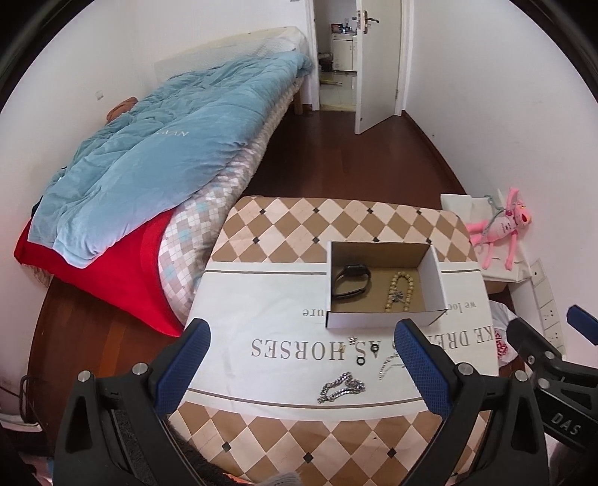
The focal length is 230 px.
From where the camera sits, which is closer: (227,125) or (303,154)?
(227,125)

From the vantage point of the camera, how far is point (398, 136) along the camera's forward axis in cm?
163.5

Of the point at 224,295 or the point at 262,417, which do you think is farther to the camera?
the point at 224,295

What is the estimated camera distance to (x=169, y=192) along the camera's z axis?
0.440 meters

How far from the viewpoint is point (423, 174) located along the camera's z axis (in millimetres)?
1306

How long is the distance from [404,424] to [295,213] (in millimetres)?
456

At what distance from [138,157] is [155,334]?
28.74 inches

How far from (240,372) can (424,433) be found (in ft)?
0.990

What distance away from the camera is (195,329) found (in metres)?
0.093

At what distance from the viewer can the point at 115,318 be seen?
83.1 cm

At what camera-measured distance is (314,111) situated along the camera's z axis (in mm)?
2013

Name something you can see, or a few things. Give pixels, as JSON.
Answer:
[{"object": "chunky silver chain", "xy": [342, 387]}]

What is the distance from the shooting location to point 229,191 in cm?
58.4

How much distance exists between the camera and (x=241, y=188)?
630mm

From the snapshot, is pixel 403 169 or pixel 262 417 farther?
pixel 403 169

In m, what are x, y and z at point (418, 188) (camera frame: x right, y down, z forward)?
(0.716, -0.398, 1.220)

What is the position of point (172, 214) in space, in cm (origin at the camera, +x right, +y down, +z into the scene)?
(-29.8, -9.2, 46.9)

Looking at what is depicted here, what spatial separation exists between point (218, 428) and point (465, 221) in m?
1.048
